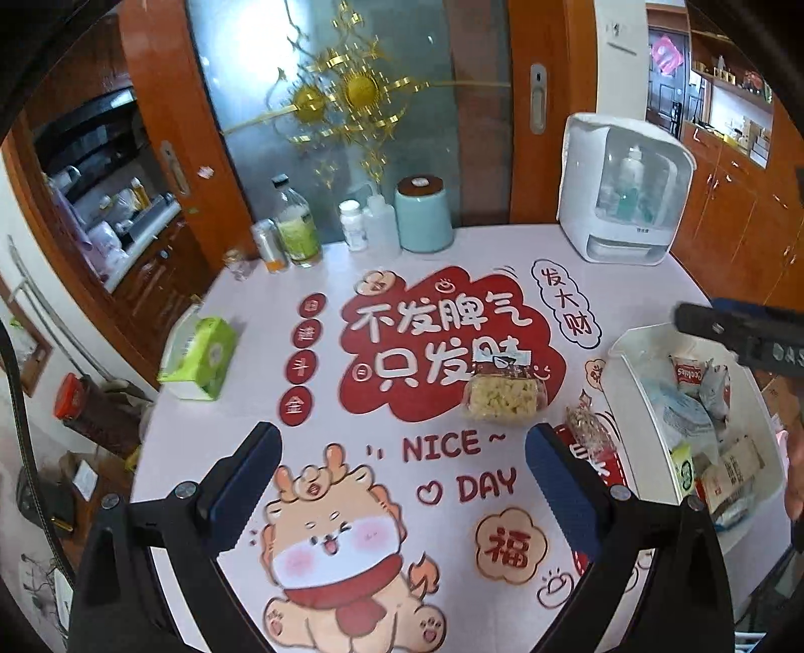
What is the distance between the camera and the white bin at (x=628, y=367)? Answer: The camera is 28.0 cm from the white bin at (x=628, y=367).
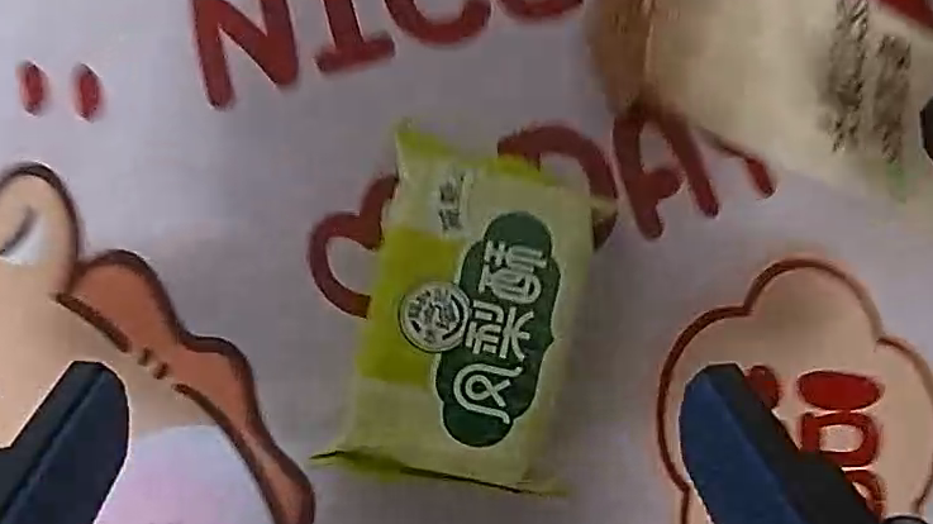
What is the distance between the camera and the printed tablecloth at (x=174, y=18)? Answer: The camera is 17.4 cm from the printed tablecloth at (x=174, y=18).
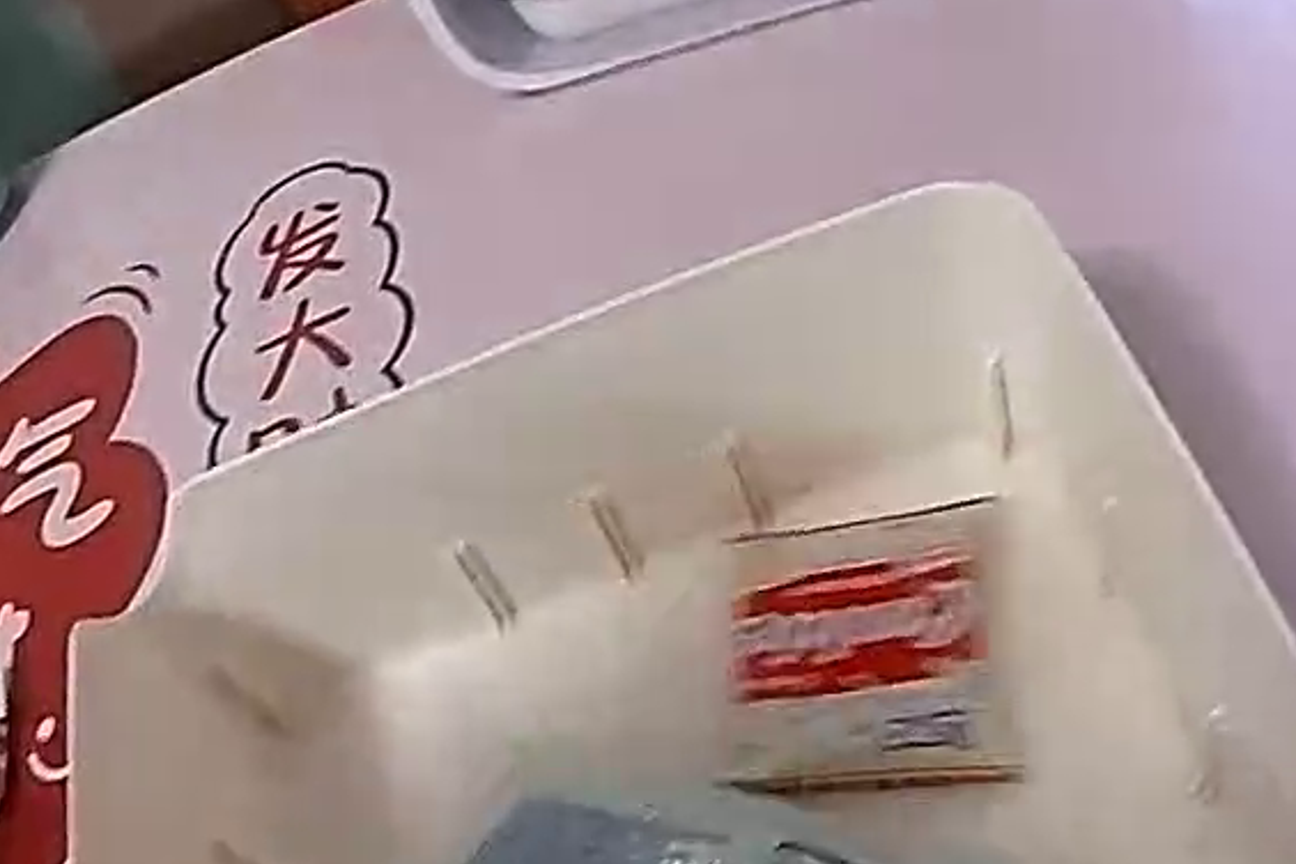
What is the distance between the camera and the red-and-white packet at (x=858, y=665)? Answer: The camera is 33.9 cm from the red-and-white packet at (x=858, y=665).
